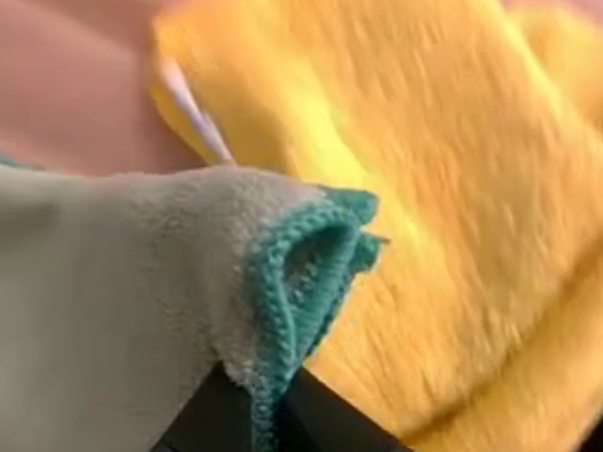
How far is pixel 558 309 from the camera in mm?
214

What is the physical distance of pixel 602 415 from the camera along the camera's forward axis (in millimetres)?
229

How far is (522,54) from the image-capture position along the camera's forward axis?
219 millimetres

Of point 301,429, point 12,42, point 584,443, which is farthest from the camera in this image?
point 584,443

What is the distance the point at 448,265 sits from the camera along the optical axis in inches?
8.37

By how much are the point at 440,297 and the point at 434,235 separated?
2.0 centimetres

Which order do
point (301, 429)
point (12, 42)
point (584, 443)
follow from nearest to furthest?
1. point (301, 429)
2. point (12, 42)
3. point (584, 443)

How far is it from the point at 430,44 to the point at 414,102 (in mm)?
18

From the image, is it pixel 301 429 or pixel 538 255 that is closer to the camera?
pixel 301 429

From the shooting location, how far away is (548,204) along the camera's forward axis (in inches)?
8.47

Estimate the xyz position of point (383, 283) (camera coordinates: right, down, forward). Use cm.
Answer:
(2.4, 1.8, 20.6)

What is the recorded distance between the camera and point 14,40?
202mm

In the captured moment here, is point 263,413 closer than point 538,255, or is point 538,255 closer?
point 263,413

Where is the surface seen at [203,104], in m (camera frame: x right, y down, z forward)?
(-0.031, -0.038, 0.204)

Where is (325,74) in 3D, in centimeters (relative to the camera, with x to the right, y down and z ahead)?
(0.6, -4.7, 21.0)

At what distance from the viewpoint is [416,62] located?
0.21 meters

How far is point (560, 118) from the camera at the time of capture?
0.22m

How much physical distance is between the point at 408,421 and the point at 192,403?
13.0cm

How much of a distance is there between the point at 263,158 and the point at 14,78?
8.5 centimetres

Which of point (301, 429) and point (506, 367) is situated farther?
point (506, 367)

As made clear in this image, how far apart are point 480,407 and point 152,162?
13.0 centimetres

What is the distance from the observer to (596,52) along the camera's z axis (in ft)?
0.77

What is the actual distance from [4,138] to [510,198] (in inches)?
6.36
